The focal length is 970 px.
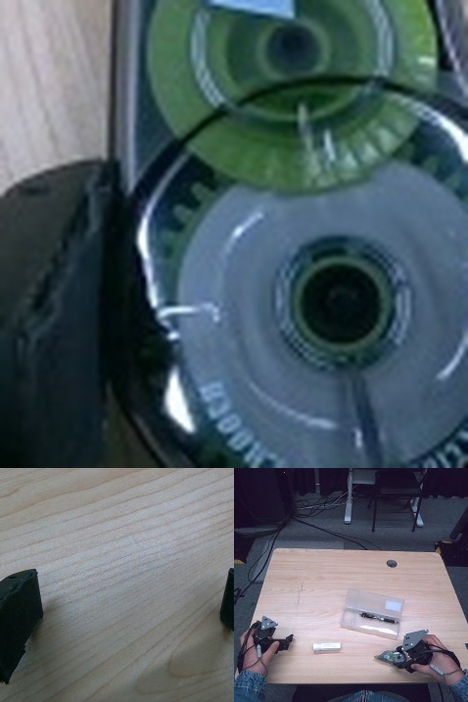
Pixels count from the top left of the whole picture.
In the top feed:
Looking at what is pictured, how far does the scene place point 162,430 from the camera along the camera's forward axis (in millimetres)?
87

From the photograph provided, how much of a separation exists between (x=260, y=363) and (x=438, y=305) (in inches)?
0.64

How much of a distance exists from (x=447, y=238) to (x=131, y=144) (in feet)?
0.100

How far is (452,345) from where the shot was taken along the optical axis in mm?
85

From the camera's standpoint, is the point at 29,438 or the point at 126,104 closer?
the point at 29,438

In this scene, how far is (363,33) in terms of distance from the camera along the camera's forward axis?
8.7 centimetres

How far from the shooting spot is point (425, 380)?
0.084 m

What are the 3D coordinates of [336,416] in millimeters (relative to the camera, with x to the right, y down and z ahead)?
(9, 16, 85)

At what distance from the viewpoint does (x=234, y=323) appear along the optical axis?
86mm

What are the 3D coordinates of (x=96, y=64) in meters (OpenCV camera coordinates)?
(-0.017, -0.021, 0.120)

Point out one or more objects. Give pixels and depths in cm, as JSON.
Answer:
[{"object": "smoky-green teardrop plastic correction-tape dispenser", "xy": [318, 229], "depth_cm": 8.6}]

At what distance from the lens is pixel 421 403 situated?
84 mm

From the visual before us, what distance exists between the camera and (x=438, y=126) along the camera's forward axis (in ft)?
0.281

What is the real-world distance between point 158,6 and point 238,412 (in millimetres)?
38

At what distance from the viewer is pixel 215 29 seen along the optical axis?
0.089 meters
